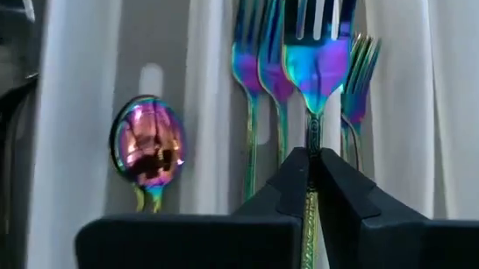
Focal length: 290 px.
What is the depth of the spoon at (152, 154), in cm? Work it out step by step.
Actual size ≈ 4.3 cm
Edge pixels: (126, 104), (167, 183)
Size in the image = √((167 − 126)² + (183 − 104)²) = 89 px
Distance = focal length × actual size / size in the image = 290 × 4.3 / 89 = 14.0 cm
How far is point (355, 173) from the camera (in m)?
0.082
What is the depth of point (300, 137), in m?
0.171
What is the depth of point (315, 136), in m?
0.105
